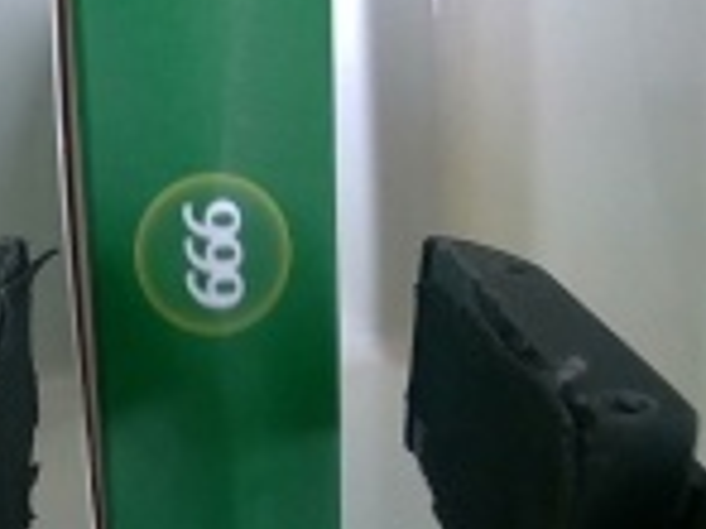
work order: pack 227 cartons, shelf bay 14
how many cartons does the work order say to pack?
227 cartons

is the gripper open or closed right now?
open, around the box

The spot at pixel (223,305) is how far from the green box near (199,363)? Use a full sentence.
The distance from the green box near (199,363) to the spot at pixel (223,305) is 0.7 centimeters.

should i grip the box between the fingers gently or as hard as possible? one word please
gently

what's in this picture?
a green box with a circle logo on it stands between two black gripper fingers, against a pale, blurry background.

